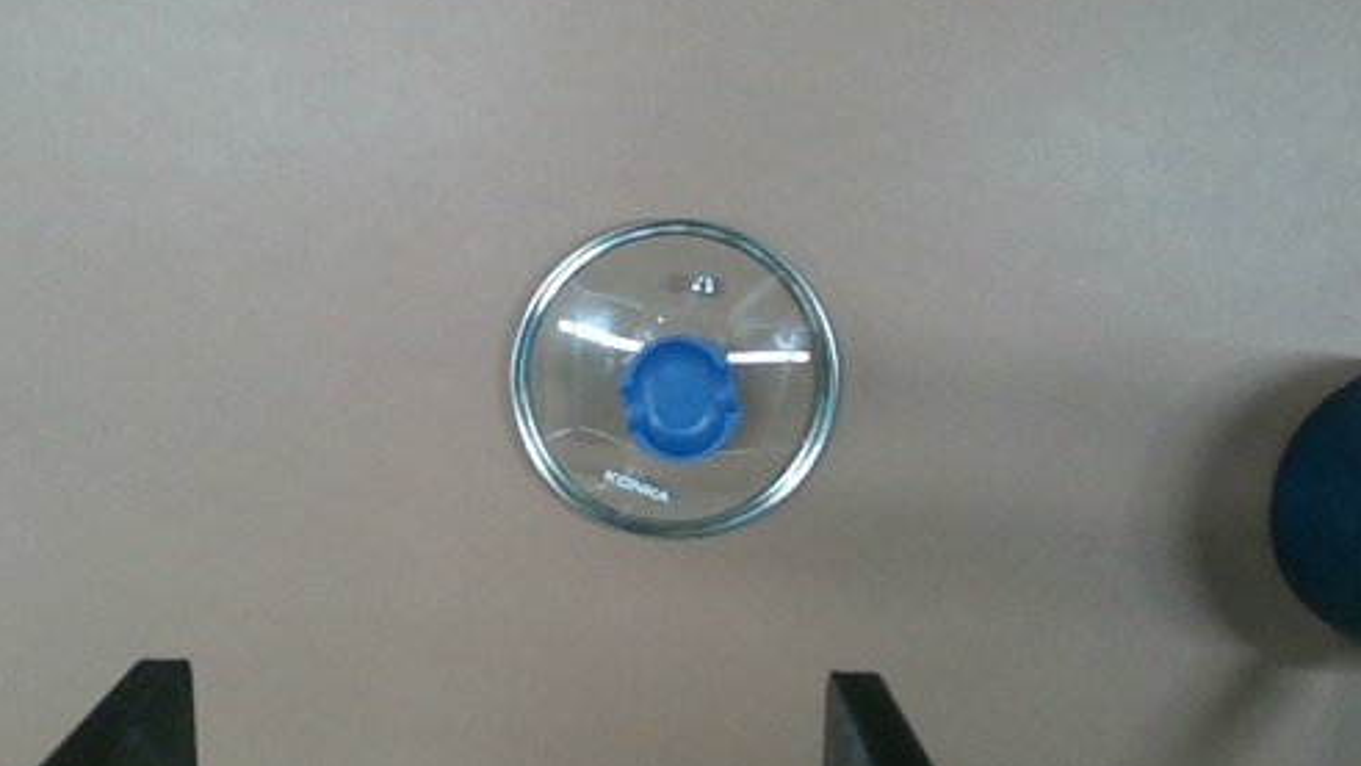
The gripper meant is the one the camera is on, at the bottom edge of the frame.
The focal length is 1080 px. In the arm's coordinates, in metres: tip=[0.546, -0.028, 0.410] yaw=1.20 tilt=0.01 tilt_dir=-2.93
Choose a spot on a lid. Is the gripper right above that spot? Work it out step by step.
Lid: pixel (673, 377)
Spot straight below the gripper: (566, 384)
Error right in the picture: about 0.053 m
Error up in the picture: about 0.011 m
Picture right, in the arm's axes = (cos(yaw), sin(yaw)) = (cos(1.20), sin(1.20)) = (0.362, 0.932)
Picture up, in the arm's axes = (-sin(yaw), cos(yaw)) = (-0.932, 0.362)
Move = error right * picture right + error up * picture up = 0.053 * (0.362, 0.932) + 0.011 * (-0.932, 0.362) = (0.009, 0.053) m
Target = tip + move = (0.546, -0.028) + (0.009, 0.053) = (0.555, 0.025) m
Distance to move = sqrt(0.009^2 + 0.053^2) = 0.054 m
Lined up (within 0.02 m)? 0.054 >= 0.02, so no
